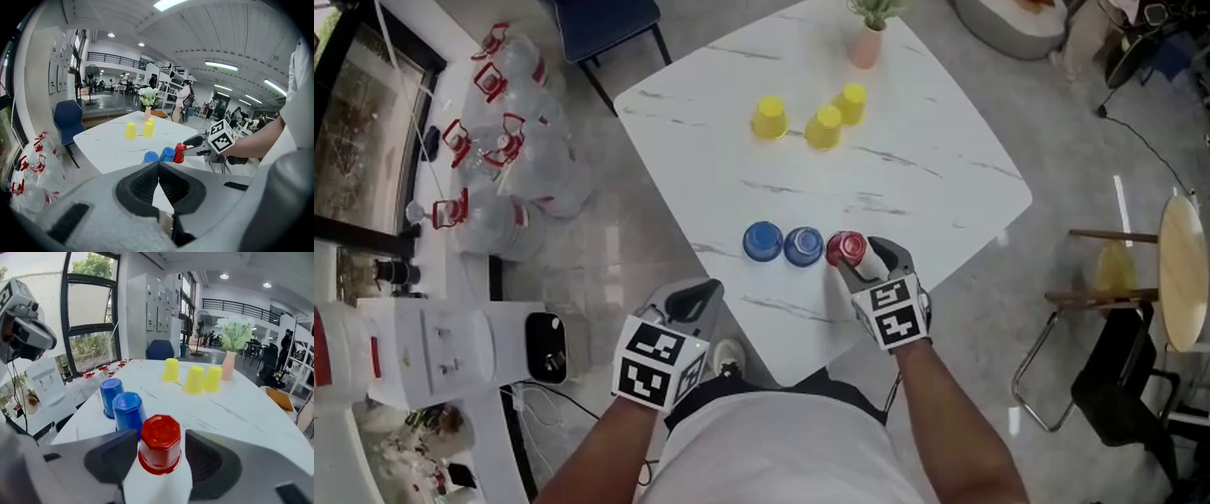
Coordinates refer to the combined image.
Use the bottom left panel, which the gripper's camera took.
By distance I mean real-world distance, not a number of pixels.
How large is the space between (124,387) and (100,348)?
1.759 meters

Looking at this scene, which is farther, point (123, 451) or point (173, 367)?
point (173, 367)

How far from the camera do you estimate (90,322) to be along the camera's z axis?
4.393ft

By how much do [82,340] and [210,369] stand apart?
183.6cm

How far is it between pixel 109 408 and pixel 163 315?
189.5cm

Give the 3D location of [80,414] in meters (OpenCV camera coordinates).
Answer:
(-0.206, 0.094, 0.199)

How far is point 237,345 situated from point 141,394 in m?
0.427

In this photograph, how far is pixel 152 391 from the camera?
301 millimetres

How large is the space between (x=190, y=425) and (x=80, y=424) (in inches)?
10.09

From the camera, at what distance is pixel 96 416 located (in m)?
0.201

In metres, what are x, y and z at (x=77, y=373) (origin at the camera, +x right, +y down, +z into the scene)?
(-1.251, -0.077, 1.233)

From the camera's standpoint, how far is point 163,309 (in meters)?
1.548

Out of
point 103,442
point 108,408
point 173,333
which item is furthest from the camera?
point 173,333

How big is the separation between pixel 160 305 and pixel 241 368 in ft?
8.703

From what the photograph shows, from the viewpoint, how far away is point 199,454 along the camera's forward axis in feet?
0.228

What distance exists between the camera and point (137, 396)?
0.500 feet

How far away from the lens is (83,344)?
132.8 centimetres

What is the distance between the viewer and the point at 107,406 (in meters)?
0.192

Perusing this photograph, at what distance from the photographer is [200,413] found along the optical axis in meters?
0.217

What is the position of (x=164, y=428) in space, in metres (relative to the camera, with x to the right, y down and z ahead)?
(0.009, 0.060, 0.104)

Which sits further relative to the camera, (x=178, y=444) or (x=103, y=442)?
(x=178, y=444)

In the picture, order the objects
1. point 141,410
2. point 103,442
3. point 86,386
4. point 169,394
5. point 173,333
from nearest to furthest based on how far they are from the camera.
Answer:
point 103,442, point 141,410, point 169,394, point 86,386, point 173,333

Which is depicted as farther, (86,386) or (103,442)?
(86,386)
